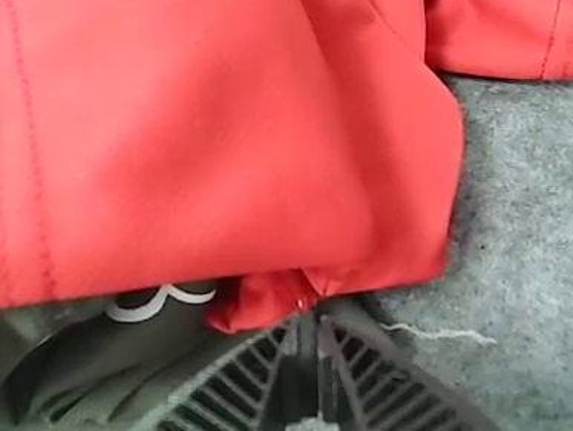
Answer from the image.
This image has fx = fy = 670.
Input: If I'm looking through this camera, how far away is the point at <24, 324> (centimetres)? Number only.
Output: 12.1
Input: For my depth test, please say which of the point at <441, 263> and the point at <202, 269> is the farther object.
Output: point at <441, 263>
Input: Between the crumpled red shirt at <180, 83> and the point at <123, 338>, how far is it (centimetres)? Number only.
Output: 7.0
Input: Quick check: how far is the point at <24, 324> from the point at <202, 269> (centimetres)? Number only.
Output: 3.1
